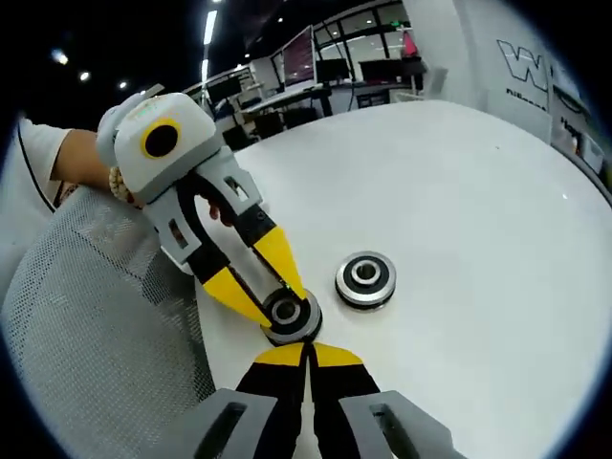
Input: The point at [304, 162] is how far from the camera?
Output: 12.9in
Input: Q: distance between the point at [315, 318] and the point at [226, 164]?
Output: 5.0in
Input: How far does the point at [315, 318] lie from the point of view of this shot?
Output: 4.7in
